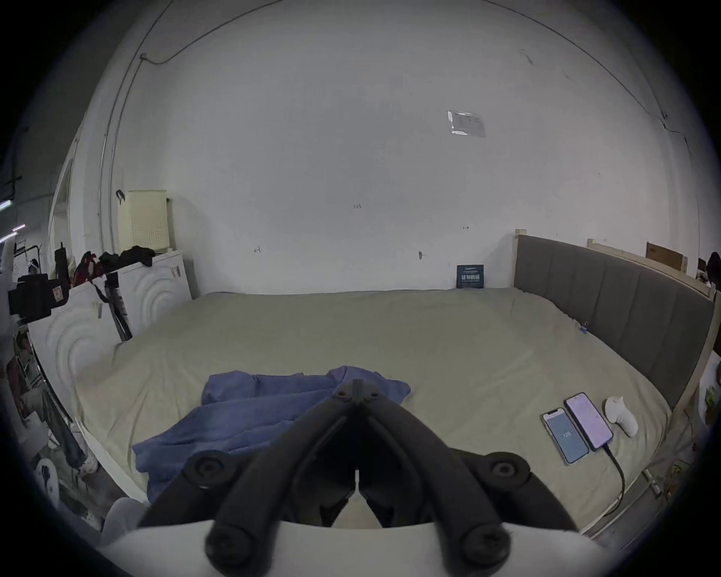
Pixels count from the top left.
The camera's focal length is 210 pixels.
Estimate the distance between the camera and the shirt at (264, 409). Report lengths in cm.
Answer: The depth is 36.7 cm.
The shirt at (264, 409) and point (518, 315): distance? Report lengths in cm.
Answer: My estimate is 90.5 cm.
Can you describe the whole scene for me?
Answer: A wide fisheye view shows a bed with a greenish-beige sheet against a plain white wall, with a grey padded headboard on the right. A crumpled blue cloth lies near the front, and two phones and a white object rest near the headboard. Dark gripper jaws reach in from the bottom, and there is clutter along the left side.
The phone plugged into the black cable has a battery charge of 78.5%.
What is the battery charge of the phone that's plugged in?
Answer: 78.5%
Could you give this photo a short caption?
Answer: A robot gripper hovers over a bed with a crumpled blue cloth and two phones on it.
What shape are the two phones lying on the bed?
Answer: Rectangular with rounded corners
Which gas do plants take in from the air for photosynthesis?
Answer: Carbon dioxide
